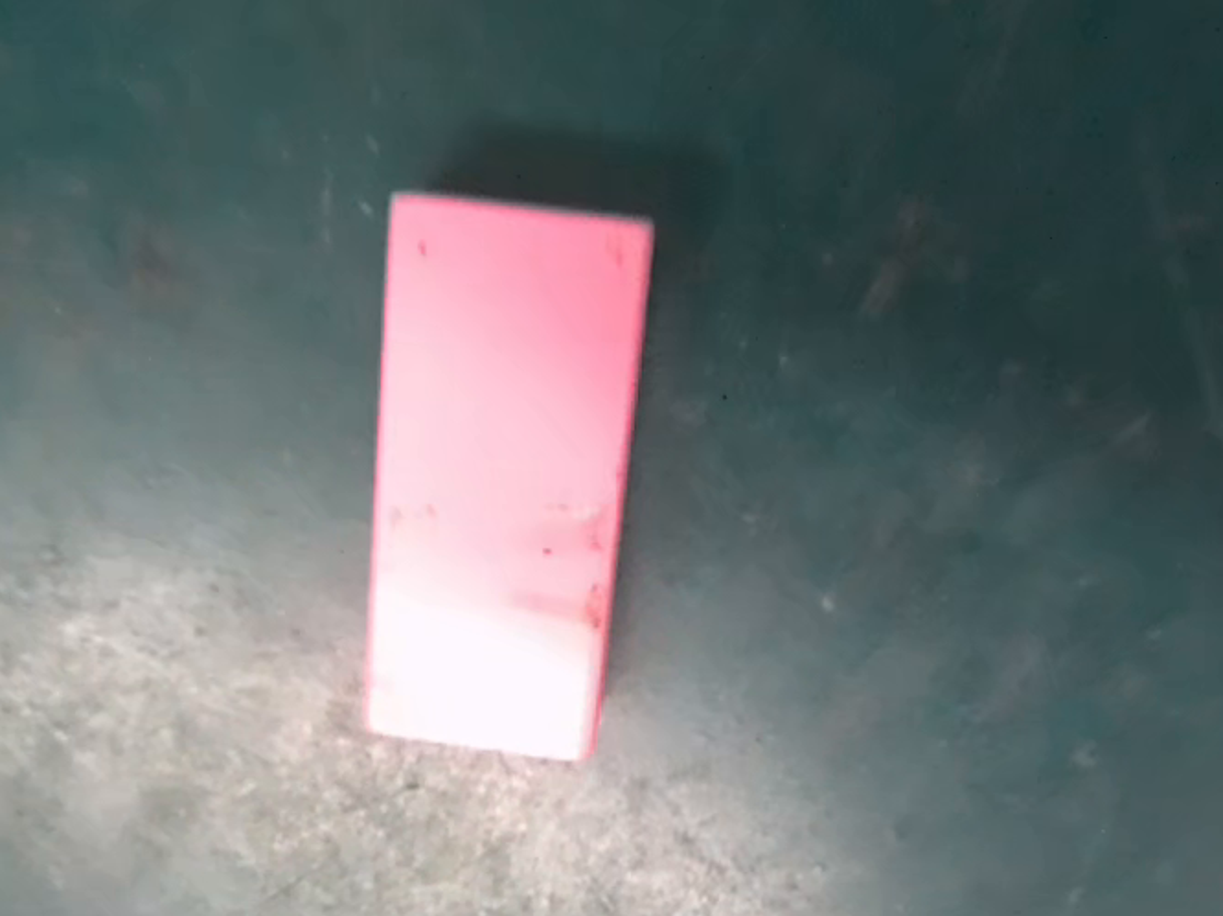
> Not the length, the width: how wide is the pink block?
[A] 3 centimeters [B] 6 centimeters [C] 14 centimeters
A
> Let me know the length of the pink block.
[A] 3 centimeters [B] 6 centimeters [C] 13 centimeters [D] 1 centimeter
B
